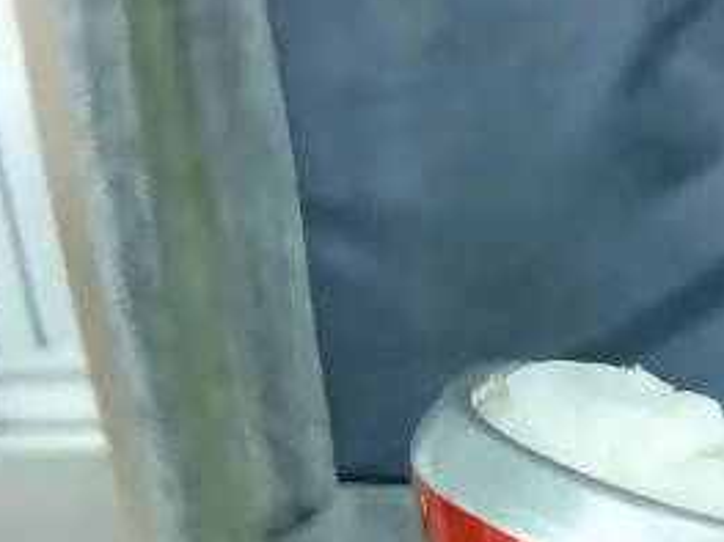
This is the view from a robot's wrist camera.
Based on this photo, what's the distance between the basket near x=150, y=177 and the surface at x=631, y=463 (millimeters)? 176 mm.
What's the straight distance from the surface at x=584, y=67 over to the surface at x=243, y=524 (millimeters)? 182 mm.
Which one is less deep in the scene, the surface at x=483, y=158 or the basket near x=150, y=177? The basket near x=150, y=177.
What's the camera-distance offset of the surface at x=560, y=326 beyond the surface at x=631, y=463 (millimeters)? 207 mm.
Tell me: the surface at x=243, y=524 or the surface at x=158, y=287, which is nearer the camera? The surface at x=158, y=287.
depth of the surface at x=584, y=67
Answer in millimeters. 285 mm.
